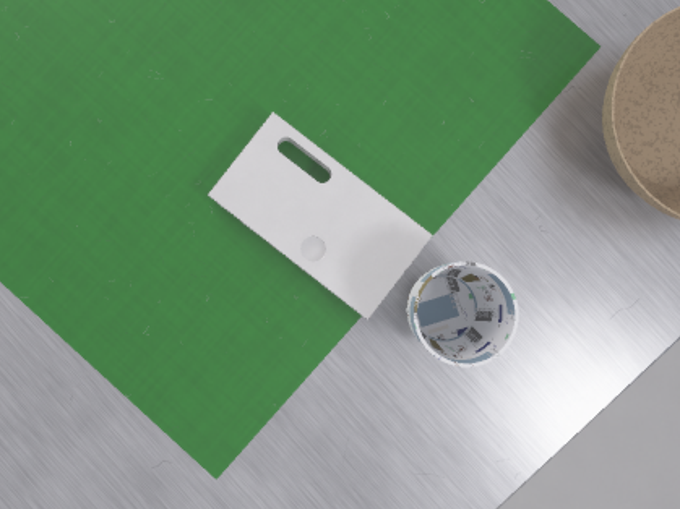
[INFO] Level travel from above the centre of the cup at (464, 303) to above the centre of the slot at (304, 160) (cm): 12.2 cm
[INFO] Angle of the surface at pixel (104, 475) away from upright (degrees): 90°
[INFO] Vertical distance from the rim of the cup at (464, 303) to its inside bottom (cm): 6.2 cm
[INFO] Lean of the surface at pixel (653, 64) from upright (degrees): 37°
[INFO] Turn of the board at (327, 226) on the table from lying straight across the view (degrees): 38°
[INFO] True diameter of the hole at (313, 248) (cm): 1.5 cm
